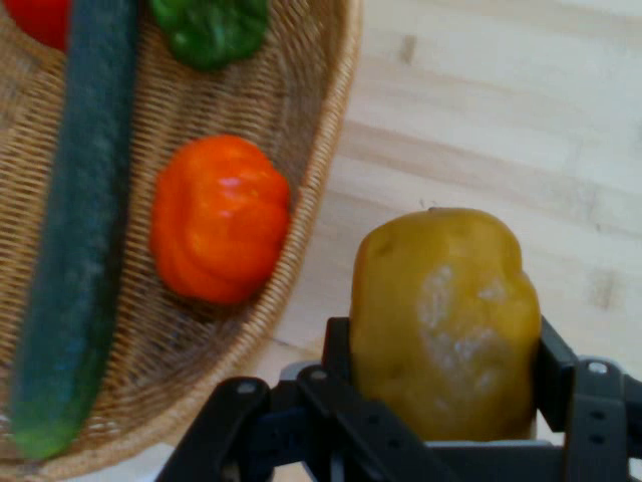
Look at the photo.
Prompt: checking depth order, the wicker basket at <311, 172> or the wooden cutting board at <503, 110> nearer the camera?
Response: The closer one is the wicker basket.

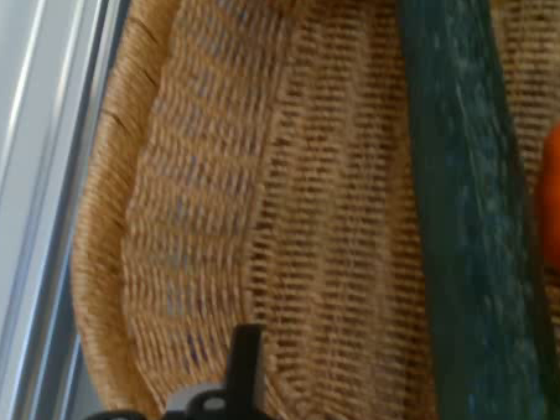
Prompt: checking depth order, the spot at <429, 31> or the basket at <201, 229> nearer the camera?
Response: The closer one is the spot at <429, 31>.

